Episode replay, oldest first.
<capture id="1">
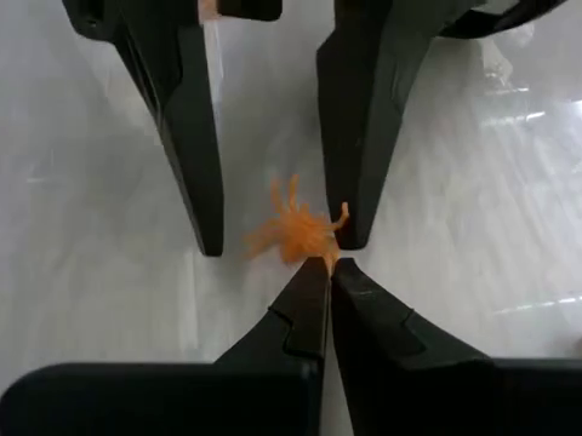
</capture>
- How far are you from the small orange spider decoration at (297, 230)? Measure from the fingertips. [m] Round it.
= 0.02
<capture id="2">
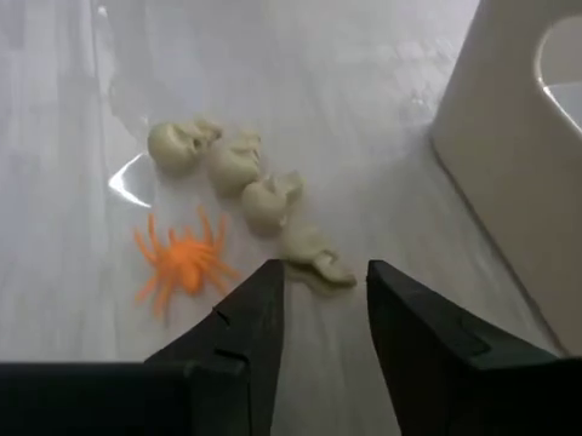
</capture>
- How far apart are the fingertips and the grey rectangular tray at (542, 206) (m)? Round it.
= 0.06
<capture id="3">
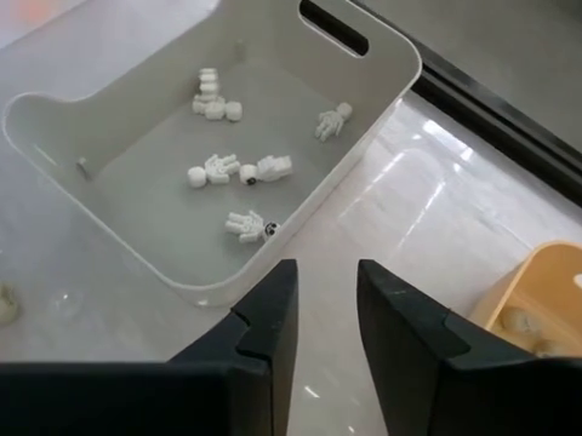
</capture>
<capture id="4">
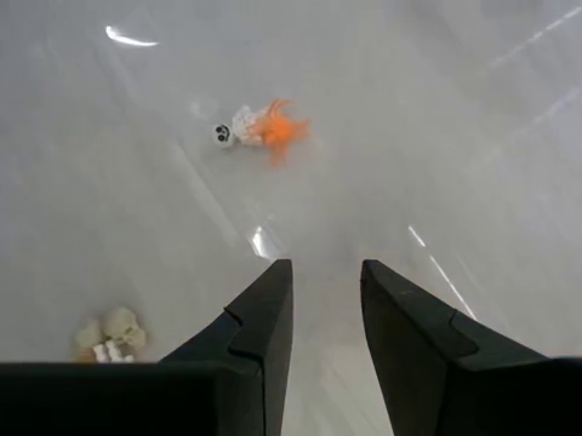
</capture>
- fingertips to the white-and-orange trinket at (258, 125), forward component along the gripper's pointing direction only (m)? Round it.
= 0.11
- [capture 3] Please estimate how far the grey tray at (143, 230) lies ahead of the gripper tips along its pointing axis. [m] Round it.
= 0.13
